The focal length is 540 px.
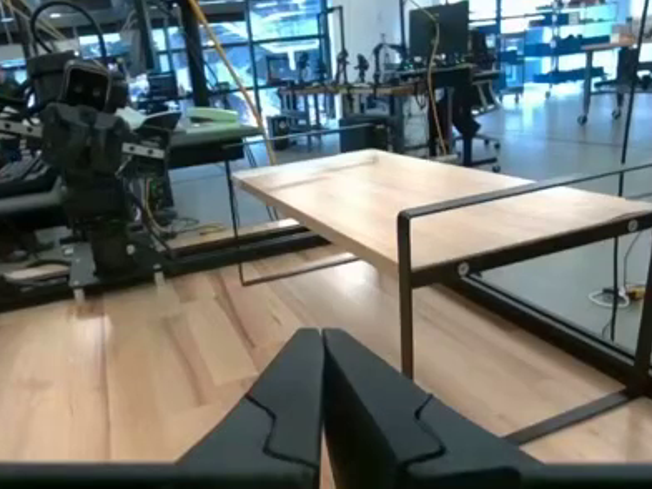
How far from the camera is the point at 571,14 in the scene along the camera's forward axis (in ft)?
12.75

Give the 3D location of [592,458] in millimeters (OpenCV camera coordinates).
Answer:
(176, 142, 368)

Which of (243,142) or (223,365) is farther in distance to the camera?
(243,142)

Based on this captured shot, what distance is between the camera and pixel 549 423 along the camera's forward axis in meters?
0.40

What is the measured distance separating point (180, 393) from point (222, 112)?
2.884 ft

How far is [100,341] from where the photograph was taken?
568 millimetres

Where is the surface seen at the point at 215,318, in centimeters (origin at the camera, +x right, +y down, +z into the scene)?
(-12.8, 8.5, 61.0)

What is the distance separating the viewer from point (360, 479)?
0.07 m

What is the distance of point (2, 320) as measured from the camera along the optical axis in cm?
64.2

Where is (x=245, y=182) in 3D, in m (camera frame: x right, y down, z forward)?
(-0.091, -0.069, 0.594)

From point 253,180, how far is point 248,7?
341.0cm

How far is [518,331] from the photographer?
1.764 ft

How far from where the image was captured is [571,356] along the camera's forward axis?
1.597 ft

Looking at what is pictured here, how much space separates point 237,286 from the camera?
69.3 centimetres

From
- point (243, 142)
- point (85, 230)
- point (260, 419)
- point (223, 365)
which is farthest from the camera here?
point (243, 142)

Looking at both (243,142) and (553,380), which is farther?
(243,142)

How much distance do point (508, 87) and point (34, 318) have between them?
13.120ft

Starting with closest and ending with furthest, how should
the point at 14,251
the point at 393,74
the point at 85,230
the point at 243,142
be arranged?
1. the point at 85,230
2. the point at 14,251
3. the point at 243,142
4. the point at 393,74

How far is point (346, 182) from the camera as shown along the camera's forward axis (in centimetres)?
54.9

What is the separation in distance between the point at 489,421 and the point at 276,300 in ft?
1.00

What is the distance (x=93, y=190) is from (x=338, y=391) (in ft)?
2.21

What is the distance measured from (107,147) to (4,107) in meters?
0.11

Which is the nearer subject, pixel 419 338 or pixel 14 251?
pixel 419 338
